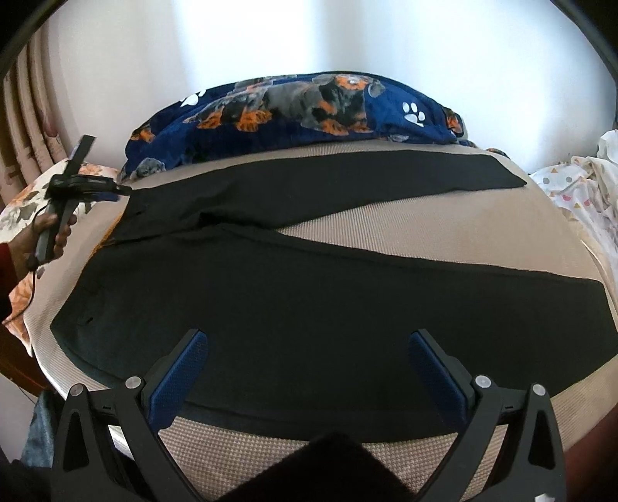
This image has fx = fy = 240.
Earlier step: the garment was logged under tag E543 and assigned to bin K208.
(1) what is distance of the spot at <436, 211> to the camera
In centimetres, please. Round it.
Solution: 30
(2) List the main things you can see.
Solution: Black pants, beige mattress, blue patterned blanket, hand holding a black device, gripper jaws, curtain
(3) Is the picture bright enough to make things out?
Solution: Yes, the scene is well lit and the main things are easy to see.
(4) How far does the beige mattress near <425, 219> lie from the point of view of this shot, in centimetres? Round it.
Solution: 29
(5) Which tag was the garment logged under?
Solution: The garment was logged under tag E543.
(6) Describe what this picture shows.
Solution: A pair of black pants lies spread out on a beige mattress in front of a gripper, with a rolled blue patterned blanket behind and a hand holding a black device on the left.
